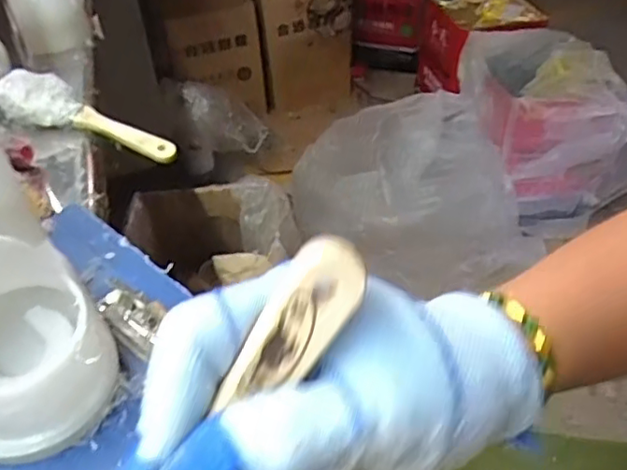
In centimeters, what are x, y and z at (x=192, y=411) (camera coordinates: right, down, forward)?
(-3.3, 4.8, 16.7)

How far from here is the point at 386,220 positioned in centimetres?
116.4

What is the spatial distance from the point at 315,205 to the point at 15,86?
2.167 feet

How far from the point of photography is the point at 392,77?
2.198 metres

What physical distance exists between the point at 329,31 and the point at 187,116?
48.7 cm

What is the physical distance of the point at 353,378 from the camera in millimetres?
171

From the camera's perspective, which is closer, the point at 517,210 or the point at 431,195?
the point at 431,195

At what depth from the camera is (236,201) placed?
1066 millimetres

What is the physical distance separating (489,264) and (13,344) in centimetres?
101.1

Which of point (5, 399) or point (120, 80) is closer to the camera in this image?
point (5, 399)

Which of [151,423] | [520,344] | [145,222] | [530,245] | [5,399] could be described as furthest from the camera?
[530,245]

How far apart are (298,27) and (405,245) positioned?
35.12 inches

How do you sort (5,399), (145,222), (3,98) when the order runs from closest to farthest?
(5,399) → (3,98) → (145,222)

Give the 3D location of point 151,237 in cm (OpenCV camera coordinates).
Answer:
(-28.3, 0.5, 106.6)

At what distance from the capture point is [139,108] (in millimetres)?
1485

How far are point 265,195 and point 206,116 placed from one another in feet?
1.796

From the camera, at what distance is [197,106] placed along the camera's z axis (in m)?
1.491

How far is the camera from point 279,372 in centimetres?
16.9

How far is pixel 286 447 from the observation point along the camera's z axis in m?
0.159

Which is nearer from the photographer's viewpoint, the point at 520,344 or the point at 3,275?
the point at 520,344

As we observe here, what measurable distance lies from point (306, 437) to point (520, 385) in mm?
82

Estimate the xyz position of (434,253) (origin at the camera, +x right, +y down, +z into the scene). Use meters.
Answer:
(0.235, 0.037, 1.198)

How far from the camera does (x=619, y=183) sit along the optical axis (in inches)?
59.47
